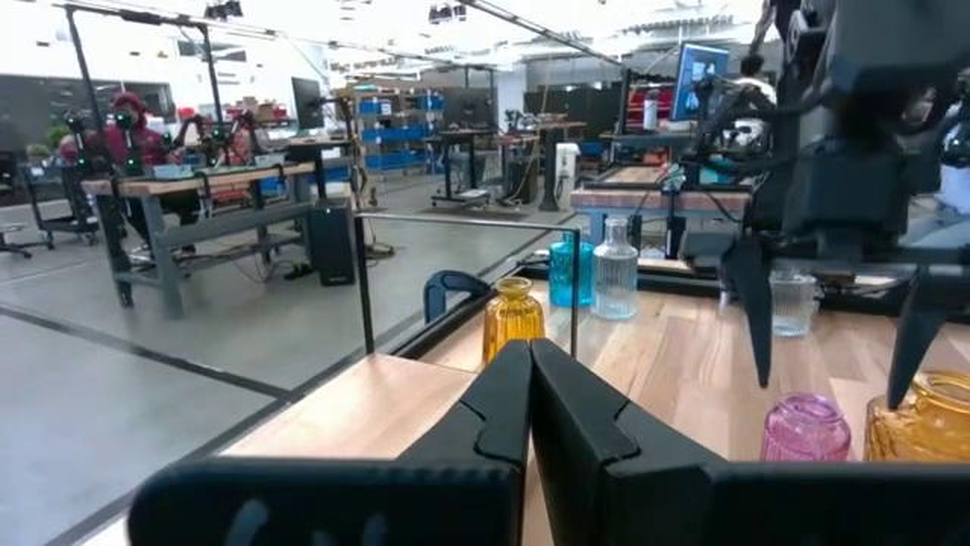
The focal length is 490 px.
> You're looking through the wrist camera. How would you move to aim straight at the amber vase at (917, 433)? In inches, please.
Just 9.2 in right and 4.8 in down.
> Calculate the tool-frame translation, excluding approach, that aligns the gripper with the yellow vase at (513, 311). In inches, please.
You'd move 0.4 in right and 5.1 in down.
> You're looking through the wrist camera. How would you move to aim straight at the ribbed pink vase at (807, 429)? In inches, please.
Just 7.1 in right and 5.1 in down.
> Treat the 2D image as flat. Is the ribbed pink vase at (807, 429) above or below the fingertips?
The ribbed pink vase at (807, 429) appears below the fingertips in the 2D image.
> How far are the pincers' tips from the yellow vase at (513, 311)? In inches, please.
Distance is 13.5 in.
